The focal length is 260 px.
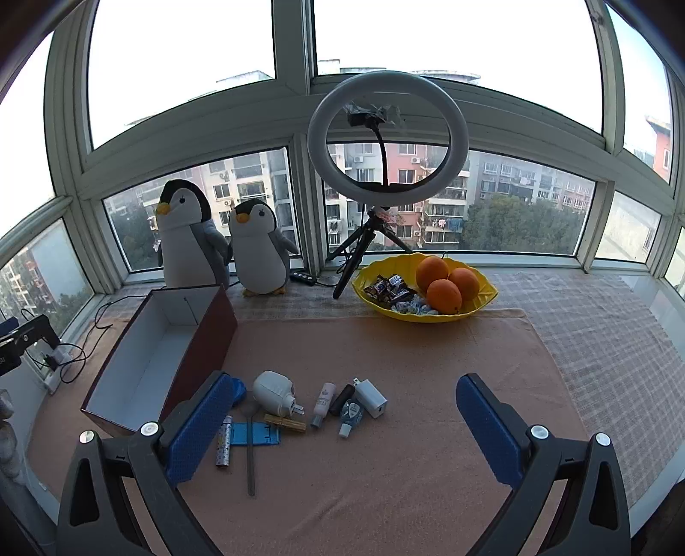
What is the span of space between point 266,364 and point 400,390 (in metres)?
0.233

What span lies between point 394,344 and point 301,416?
20.7 cm

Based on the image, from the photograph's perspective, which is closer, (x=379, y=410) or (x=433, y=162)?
(x=379, y=410)

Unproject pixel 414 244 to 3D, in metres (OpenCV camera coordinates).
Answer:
(0.186, -0.139, 0.677)

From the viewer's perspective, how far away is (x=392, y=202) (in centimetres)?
46.5

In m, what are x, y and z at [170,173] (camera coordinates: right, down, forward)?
(-0.440, -0.312, 0.509)

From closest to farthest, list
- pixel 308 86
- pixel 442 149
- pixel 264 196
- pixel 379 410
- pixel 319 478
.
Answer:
pixel 319 478 < pixel 379 410 < pixel 308 86 < pixel 442 149 < pixel 264 196

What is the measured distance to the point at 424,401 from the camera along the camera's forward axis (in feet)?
1.211

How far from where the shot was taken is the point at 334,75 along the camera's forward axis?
403 mm

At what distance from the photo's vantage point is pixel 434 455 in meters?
0.297

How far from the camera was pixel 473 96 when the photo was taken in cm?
40.4

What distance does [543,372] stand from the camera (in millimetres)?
373

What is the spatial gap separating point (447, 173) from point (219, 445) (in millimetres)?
560

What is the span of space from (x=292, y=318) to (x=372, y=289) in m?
0.173

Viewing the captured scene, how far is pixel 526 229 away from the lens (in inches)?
24.68

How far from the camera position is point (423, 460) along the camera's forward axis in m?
0.294

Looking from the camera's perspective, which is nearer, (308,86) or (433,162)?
(308,86)

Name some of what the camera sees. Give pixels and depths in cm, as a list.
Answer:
- small white bottle (323, 398): 36.4 cm
- empty open cardboard box (141, 368): 40.7 cm
- lighter (224, 445): 30.5 cm
- tripod (367, 231): 53.5 cm
- round white plug adapter (274, 391): 33.9 cm
- white charger cube (371, 398): 34.4 cm
